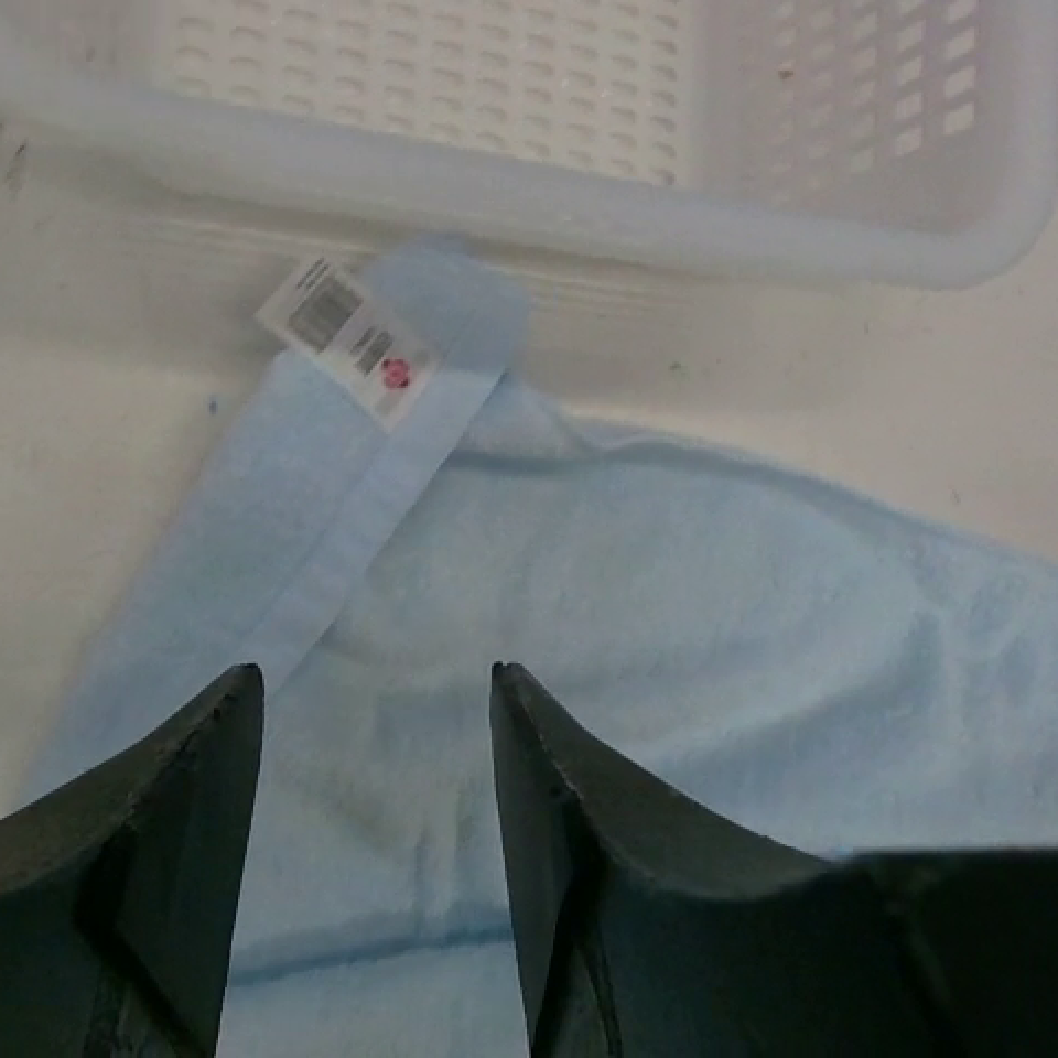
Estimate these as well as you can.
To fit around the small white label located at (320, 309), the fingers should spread 2.7 cm.
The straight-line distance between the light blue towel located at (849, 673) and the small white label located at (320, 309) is 22.7 cm.
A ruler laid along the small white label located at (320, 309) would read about 5.3 cm.
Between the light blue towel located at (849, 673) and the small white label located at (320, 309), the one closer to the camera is the small white label.
